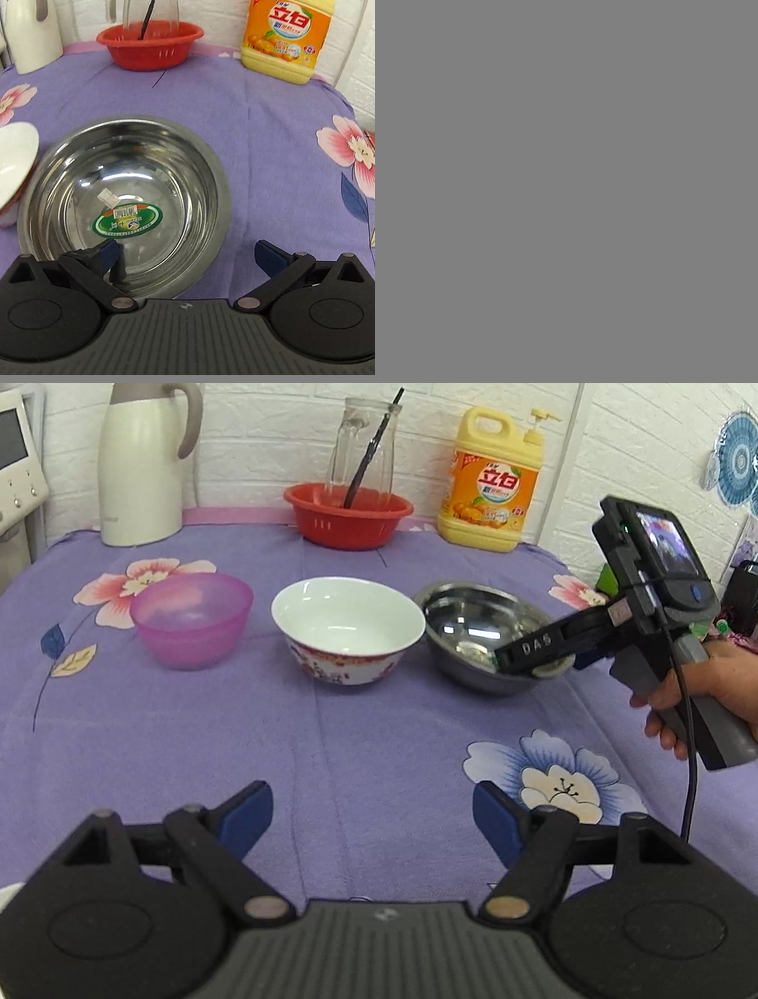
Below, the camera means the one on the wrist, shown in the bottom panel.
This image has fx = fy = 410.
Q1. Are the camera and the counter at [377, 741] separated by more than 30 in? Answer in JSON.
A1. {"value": false}

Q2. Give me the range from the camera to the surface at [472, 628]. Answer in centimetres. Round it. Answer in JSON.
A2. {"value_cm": 37}

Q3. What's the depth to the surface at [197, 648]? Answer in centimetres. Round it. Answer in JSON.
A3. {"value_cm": 27}

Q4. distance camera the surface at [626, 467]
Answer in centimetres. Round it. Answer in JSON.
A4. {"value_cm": 69}

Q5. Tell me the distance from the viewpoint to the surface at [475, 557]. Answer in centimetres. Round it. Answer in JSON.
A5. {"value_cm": 60}

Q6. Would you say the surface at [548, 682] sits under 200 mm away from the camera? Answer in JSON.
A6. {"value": false}

